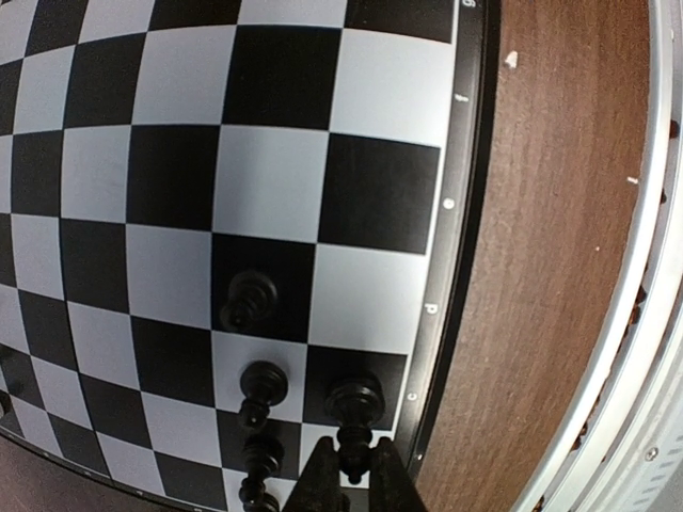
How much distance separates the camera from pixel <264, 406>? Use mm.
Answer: Around 96 mm.
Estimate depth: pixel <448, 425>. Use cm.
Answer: Depth: 14 cm.
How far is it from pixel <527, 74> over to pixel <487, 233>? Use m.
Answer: Roughly 0.06 m.
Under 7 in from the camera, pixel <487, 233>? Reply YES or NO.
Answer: YES
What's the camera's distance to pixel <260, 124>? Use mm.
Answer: Pixel <260, 124> sits about 93 mm away.
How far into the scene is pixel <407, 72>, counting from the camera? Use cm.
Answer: 9 cm, roughly.
